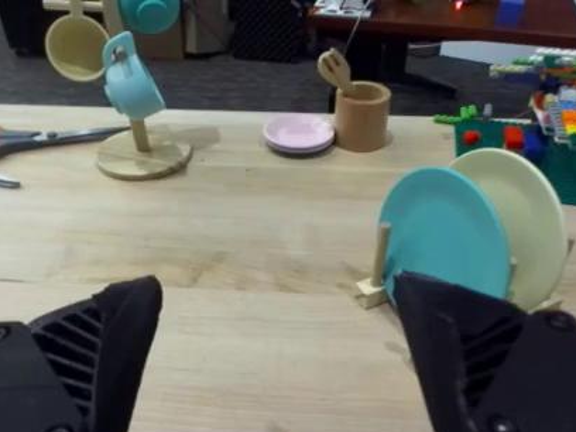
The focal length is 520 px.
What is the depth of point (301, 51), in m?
3.133
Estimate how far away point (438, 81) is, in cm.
288.8
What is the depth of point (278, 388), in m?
0.336
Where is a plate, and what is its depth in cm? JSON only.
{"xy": [517, 189], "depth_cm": 32.8}
